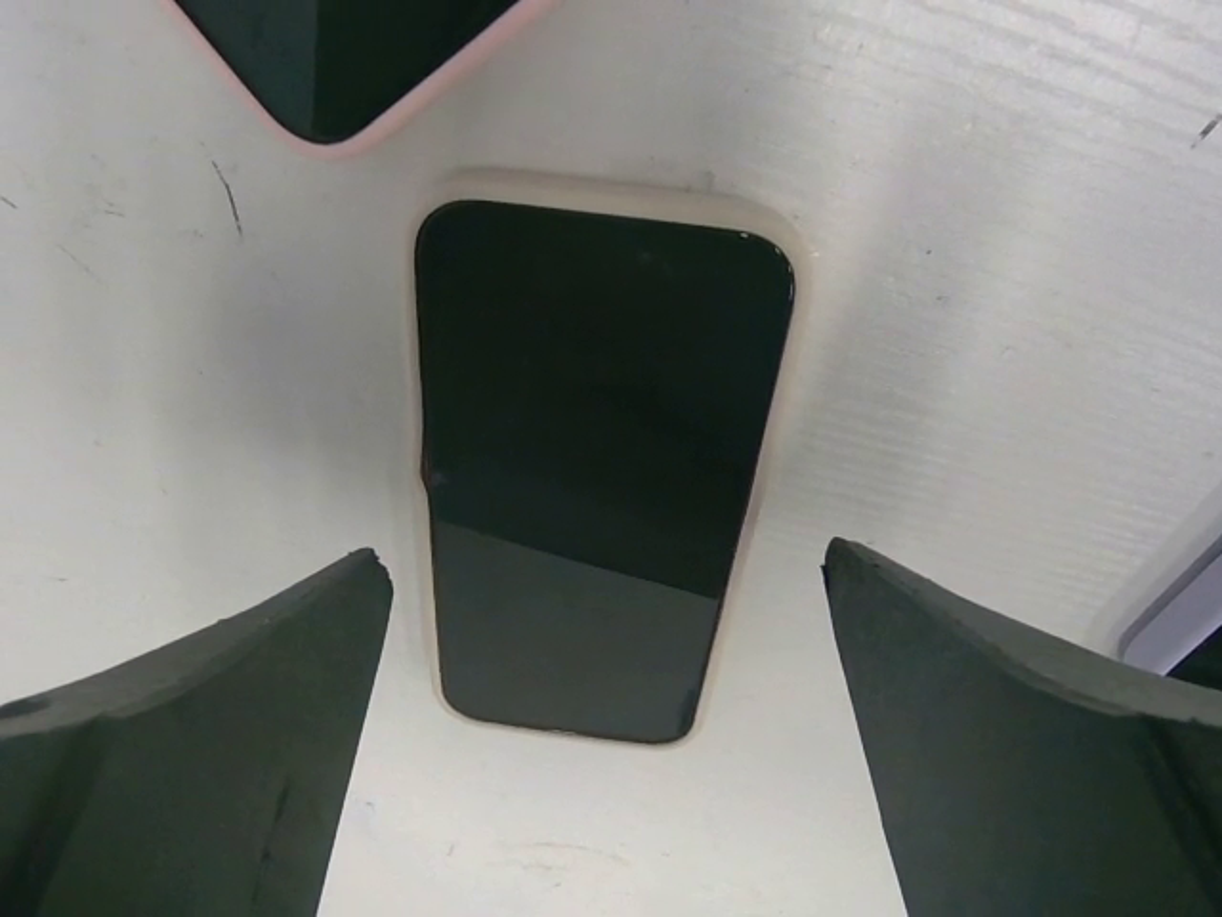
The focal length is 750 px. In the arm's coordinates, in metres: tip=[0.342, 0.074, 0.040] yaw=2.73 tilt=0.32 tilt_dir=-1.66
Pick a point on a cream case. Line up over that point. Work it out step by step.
Cream case: at (592, 469)
Where the gripper would land: (619, 485)
Error right in the picture ≈ -0.006 m
Error up in the picture ≈ 0.004 m
Picture right, in the arm's axes = (cos(yaw), sin(yaw)) = (cos(2.73), sin(2.73)) = (-0.916, 0.400)
Picture up, in the arm's axes = (-sin(yaw), cos(yaw)) = (-0.400, -0.916)
Move = error right · picture right + error up · picture up = -0.006 · (-0.916, 0.400) + 0.004 · (-0.400, -0.916) = (0.004, -0.006) m
Target = tip + move = (0.342, 0.074) + (0.004, -0.006) = (0.346, 0.068) m
Distance to move = √(0.004² + (-0.006)²) = 0.007 m
Already lined up (within 0.02 m)? 0.007 < 0.02, so yes
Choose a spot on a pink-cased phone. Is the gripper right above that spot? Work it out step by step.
Pink-cased phone: at (344, 48)
Where the gripper would land: (619, 485)
Error right in the picture ≈ -0.044 m
Error up in the picture ≈ 0.088 m
Picture right, in the arm's axes = (cos(yaw), sin(yaw)) = (cos(2.73), sin(2.73)) = (-0.916, 0.400)
Picture up, in the arm's axes = (-sin(yaw), cos(yaw)) = (-0.400, -0.916)
Move = error right · picture right + error up · picture up = -0.044 · (-0.916, 0.400) + 0.088 · (-0.400, -0.916) = (0.005, -0.098) m
Target = tip + move = (0.342, 0.074) + (0.005, -0.098) = (0.347, -0.024) m
Distance to move = √(0.005² + (-0.098)²) = 0.098 m
Lined up (within 0.02 m)? 0.098 ≥ 0.02, so no
